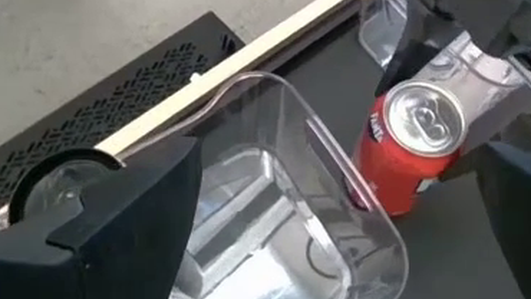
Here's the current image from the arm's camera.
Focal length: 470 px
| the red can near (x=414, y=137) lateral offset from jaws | Right: 6.1 centimeters |
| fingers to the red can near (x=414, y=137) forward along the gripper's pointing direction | 16.4 centimeters |
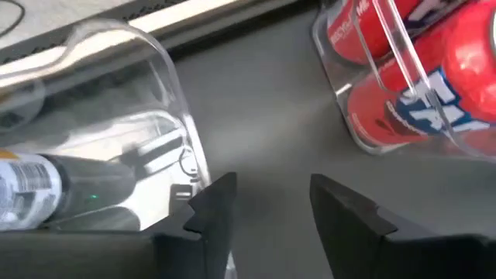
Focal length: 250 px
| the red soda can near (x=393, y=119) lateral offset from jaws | Right: 8.6 centimeters |
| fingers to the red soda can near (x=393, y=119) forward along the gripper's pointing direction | 6.6 centimeters |
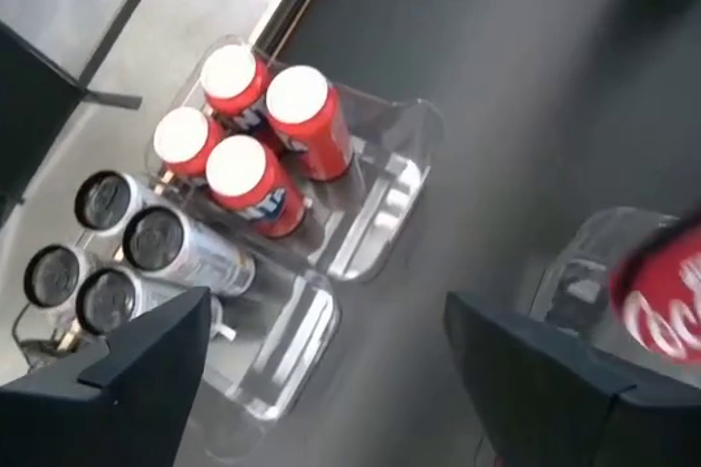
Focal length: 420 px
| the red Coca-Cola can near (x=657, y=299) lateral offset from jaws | Right: 18.7 centimeters |
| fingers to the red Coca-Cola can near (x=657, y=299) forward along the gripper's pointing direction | 10.4 centimeters |
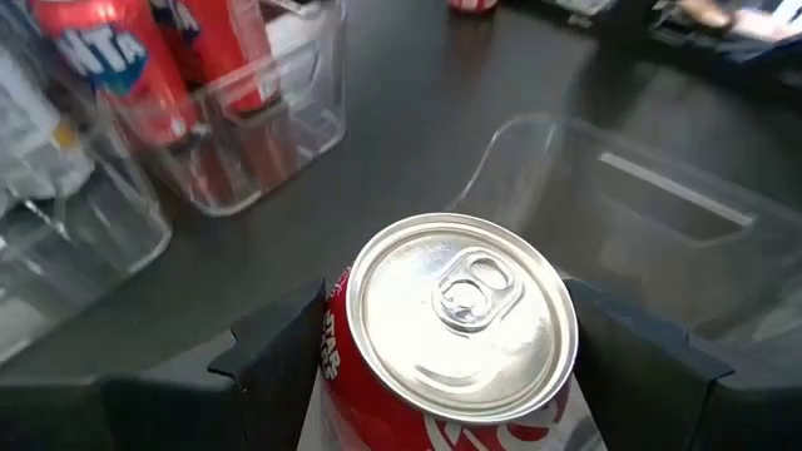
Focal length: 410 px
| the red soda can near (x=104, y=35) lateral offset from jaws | Left: 21.2 centimeters |
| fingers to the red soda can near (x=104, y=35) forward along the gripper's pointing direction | 19.9 centimeters |
